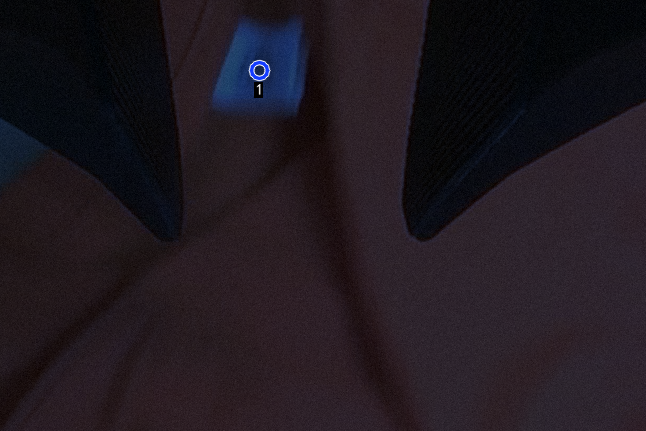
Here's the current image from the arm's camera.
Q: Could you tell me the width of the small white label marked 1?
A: Probably around 2.3 centimetres.
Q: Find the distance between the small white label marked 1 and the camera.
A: I'd say 23.4 centimetres.
